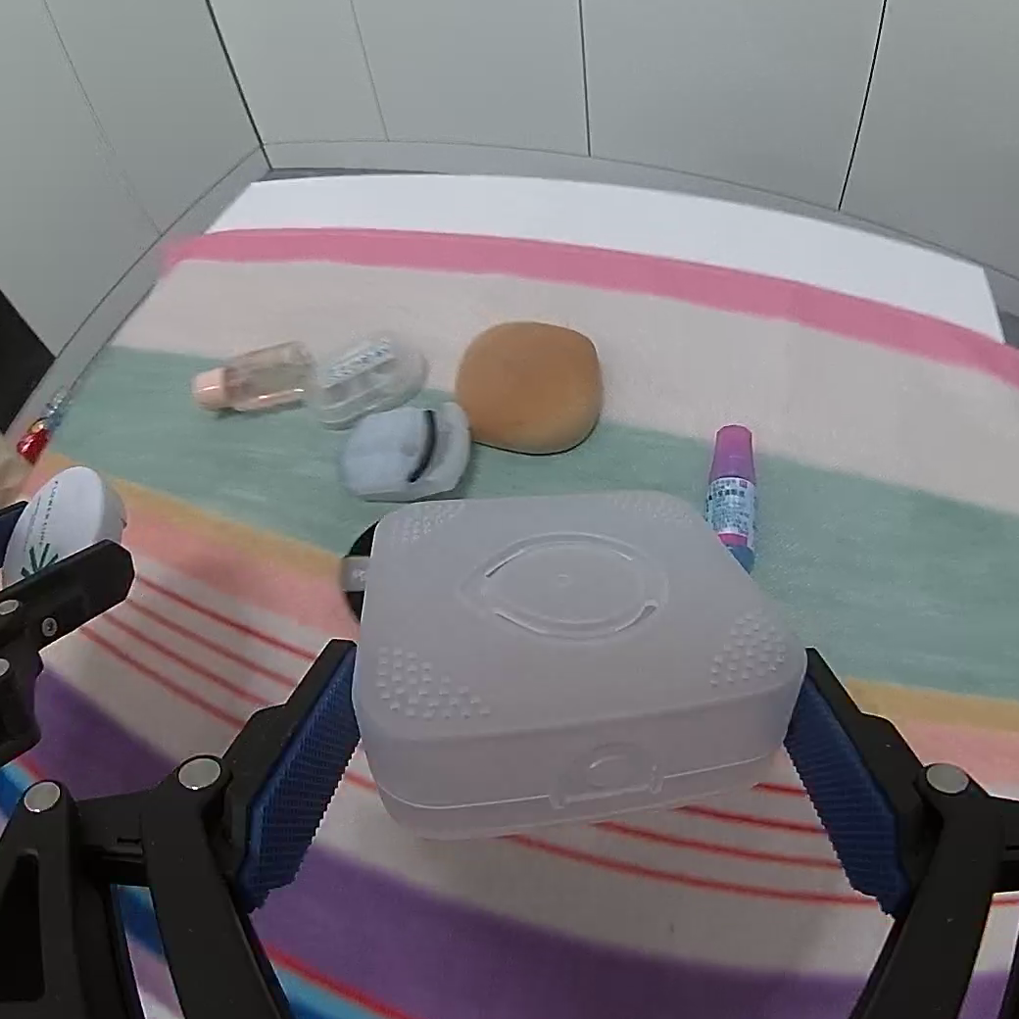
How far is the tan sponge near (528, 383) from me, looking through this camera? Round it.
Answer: Roughly 25 cm.
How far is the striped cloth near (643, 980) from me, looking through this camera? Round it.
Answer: Roughly 15 cm.
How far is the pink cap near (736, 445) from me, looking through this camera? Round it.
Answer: Roughly 23 cm.
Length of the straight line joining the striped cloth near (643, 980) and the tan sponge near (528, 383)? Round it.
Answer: Roughly 23 cm.
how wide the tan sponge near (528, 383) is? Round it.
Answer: Roughly 6 cm.
